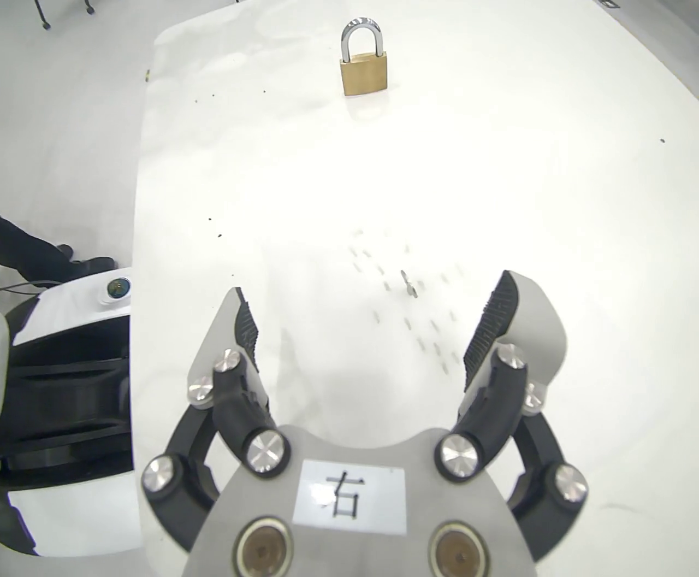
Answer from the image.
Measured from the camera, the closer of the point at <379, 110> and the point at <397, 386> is the point at <397, 386>.
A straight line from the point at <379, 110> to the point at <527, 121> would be 13.4 cm long.
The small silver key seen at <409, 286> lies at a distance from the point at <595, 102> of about 25.6 cm.
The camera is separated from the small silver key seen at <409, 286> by 18.6 cm.
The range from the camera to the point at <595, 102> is 22.9 cm.
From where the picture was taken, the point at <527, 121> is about 22.7 cm away.
